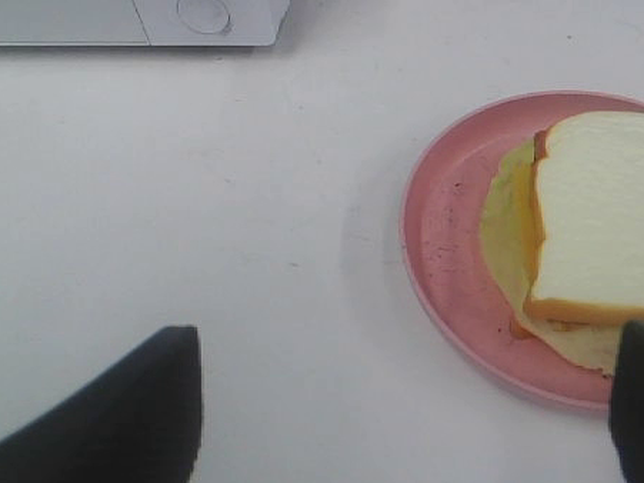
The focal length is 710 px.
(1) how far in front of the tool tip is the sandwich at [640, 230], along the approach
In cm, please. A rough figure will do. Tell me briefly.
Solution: The sandwich at [640, 230]: 23 centimeters.
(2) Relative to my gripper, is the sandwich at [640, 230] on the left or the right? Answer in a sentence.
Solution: It's right for the sandwich at [640, 230].
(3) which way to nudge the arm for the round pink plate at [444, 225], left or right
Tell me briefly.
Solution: The round pink plate at [444, 225]? right.
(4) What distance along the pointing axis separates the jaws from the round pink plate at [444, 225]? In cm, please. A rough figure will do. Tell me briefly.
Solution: Estimated 29 centimeters.
